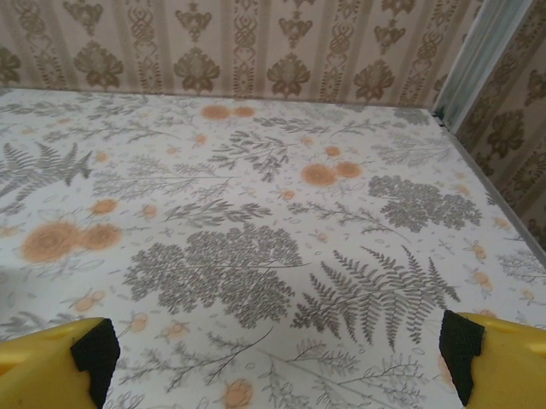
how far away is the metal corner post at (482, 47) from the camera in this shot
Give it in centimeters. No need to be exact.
49 centimeters or so.

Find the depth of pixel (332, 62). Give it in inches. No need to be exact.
It's about 20 inches away.

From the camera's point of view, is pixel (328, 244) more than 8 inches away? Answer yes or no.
Yes

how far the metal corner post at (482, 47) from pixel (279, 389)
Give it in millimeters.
Approximately 539 millimeters.

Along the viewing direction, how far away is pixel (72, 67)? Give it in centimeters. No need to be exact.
Depth: 48 centimeters.

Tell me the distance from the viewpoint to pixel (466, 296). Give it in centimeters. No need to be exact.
I'd estimate 30 centimeters.

